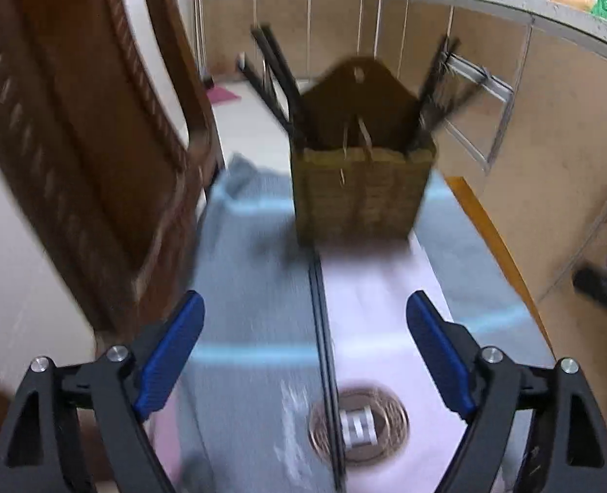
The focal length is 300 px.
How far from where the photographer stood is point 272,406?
0.702 ft

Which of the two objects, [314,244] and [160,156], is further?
[314,244]

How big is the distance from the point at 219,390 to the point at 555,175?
2.483ft

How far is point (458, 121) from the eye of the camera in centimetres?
85.4

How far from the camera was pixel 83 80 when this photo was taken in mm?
129

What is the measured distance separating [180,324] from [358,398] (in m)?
0.18

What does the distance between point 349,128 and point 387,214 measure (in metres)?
0.10

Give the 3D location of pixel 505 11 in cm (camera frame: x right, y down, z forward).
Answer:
(55.4, -61.3, 47.6)

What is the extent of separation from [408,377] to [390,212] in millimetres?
174

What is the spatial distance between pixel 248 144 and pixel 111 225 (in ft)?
4.06

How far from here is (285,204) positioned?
1.239 feet

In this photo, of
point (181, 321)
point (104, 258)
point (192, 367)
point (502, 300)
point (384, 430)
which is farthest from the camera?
point (502, 300)

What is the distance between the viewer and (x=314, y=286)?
295mm

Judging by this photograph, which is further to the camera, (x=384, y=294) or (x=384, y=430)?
(x=384, y=294)

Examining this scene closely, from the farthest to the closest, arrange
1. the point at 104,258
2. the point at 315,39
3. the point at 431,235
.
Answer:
the point at 315,39 > the point at 431,235 > the point at 104,258

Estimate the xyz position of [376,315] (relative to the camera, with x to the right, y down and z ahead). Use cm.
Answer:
(6.7, 6.5, 26.8)

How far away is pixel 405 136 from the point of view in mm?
299

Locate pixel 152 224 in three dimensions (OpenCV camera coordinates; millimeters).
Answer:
(-120, -15, 218)

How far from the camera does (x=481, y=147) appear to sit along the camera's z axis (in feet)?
2.50

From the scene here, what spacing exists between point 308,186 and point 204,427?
0.775 feet

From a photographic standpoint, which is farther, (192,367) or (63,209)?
(192,367)

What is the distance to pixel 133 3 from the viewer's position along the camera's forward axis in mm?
685

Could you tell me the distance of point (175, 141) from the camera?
0.26 metres
